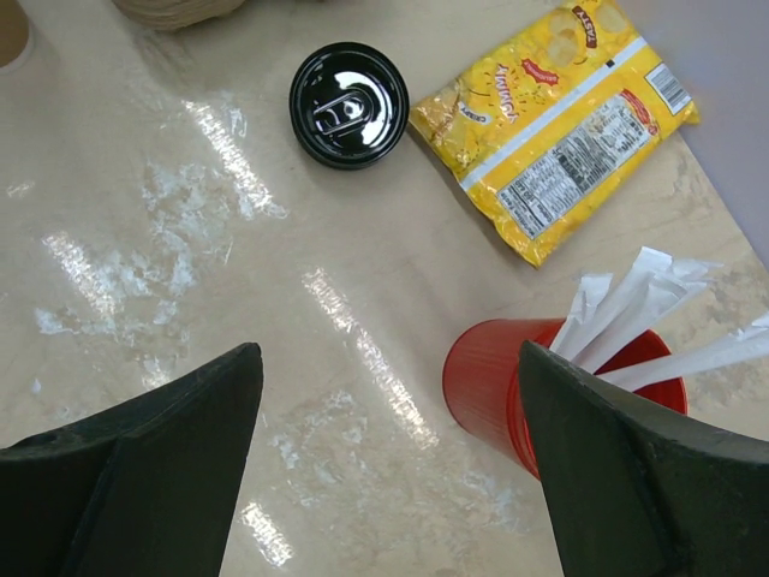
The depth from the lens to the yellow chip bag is 40.3 cm.
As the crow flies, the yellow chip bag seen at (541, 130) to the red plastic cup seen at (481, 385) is 22.9 cm.
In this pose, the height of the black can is 5.4 cm.
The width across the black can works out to 9.0 cm.
